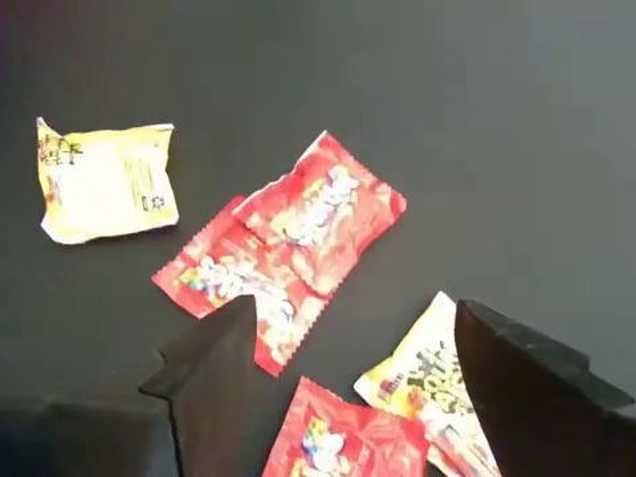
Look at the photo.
<question>how far away is the red packet at pixel x=286, y=252 from the camera in this shot
Give it in centimetres.</question>
<answer>24.3</answer>
<question>depth from camera for the yellow packet at pixel x=106, y=179
Give it in centimetres.</question>
<answer>23.9</answer>
<question>Is the spot at x=562, y=227 nearer the camera than the spot at x=366, y=391 is? Reply YES or NO.</question>
<answer>NO.</answer>
<question>camera to the spot at x=318, y=133 distance pls
Give it in centimetres.</question>
<answer>28.2</answer>
<question>Tell me the distance from the camera to the spot at x=321, y=142. Give it in centimetres.</question>
<answer>27.6</answer>
<question>Estimate the true distance between the yellow packet at pixel x=106, y=179 and the spot at x=223, y=420. Give it in centimetres.</question>
<answer>20.0</answer>
<question>Need depth of the spot at x=223, y=420 from the camera. Give it in centimetres.</question>
<answer>7.9</answer>
<question>distance camera the spot at x=280, y=207
Give it in centimetres.</question>
<answer>25.1</answer>
